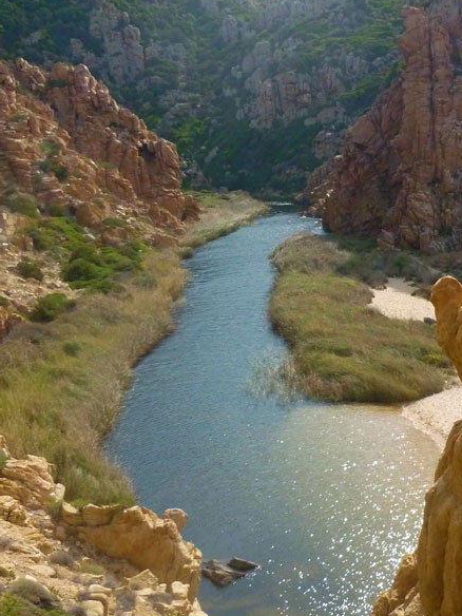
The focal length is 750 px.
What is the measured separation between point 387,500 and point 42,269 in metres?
21.6

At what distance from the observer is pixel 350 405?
72.1 feet

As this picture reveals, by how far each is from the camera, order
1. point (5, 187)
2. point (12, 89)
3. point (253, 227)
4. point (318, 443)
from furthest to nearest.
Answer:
point (253, 227) → point (12, 89) → point (5, 187) → point (318, 443)

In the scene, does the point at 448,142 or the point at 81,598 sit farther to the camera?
the point at 448,142

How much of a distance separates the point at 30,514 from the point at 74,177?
1337 inches

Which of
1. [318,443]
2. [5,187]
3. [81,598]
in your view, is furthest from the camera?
[5,187]

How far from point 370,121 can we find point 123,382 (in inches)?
1420

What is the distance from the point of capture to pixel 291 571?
14.2 m

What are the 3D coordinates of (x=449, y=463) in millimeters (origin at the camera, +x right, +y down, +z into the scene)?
(2216, 1575, 7455)

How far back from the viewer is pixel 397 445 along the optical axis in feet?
61.4

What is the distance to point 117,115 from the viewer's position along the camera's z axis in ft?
187

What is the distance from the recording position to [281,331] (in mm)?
29901

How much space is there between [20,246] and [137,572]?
2405 cm

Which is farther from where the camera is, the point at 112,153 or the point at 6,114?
the point at 112,153

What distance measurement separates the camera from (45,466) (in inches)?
586

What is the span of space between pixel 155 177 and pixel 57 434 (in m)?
40.9

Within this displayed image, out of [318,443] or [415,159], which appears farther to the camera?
[415,159]

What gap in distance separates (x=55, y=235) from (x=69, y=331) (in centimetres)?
1253

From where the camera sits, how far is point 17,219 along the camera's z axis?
36.2m

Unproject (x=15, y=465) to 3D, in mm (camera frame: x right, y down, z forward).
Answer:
(-3957, 2897, 13965)

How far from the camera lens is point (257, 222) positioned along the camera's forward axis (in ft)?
203

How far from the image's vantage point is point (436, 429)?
63.7 feet

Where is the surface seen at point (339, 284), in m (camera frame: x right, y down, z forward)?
(5.21, -1.15, 35.64)
